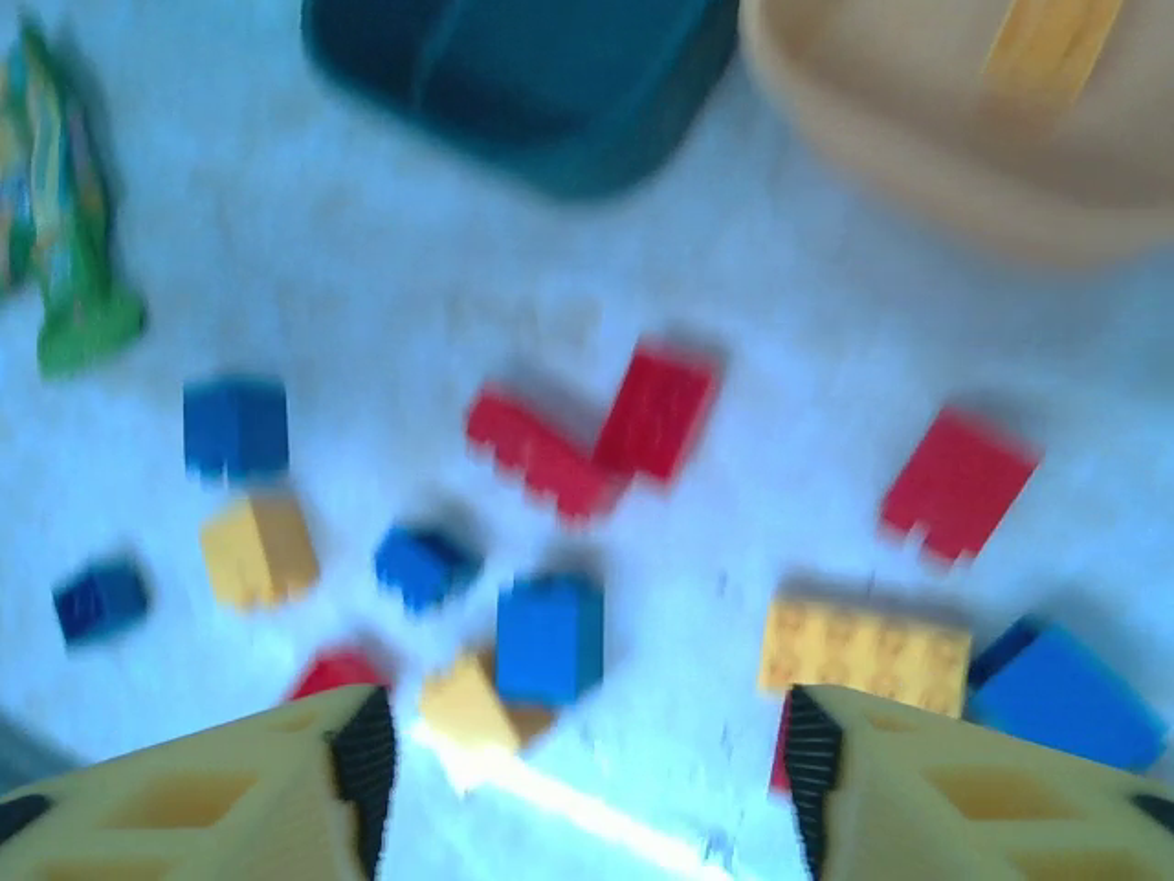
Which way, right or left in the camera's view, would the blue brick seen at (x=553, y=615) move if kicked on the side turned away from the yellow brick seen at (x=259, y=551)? left
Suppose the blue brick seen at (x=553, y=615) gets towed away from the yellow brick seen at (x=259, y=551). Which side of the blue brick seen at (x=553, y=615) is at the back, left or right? left
